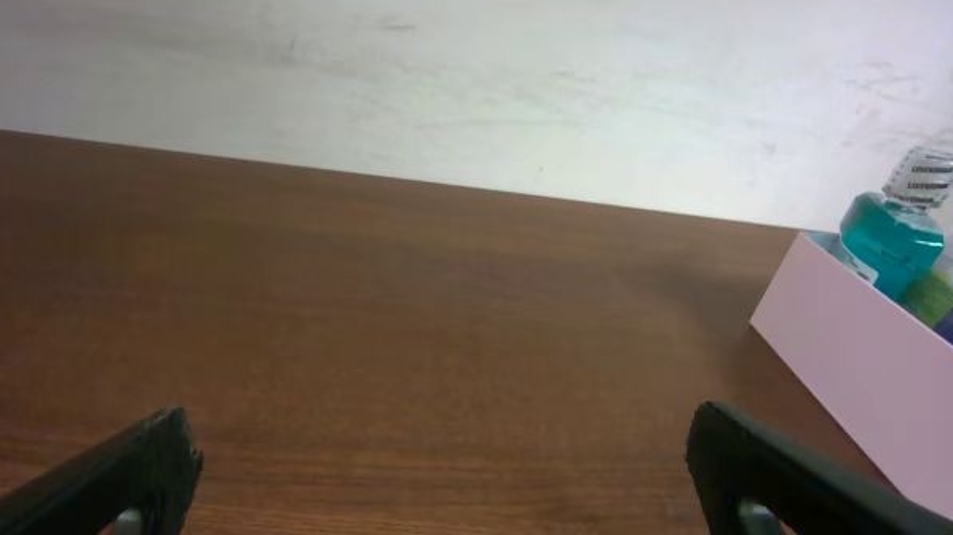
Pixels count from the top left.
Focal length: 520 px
Q: what is distance of the green mouthwash bottle near <888, 248> to the camera
Report lengths in cm. A rough figure will do.
A: 35 cm.
Q: In this picture, the green mouthwash bottle near <888, 248> is left of the gripper or right?
A: Right.
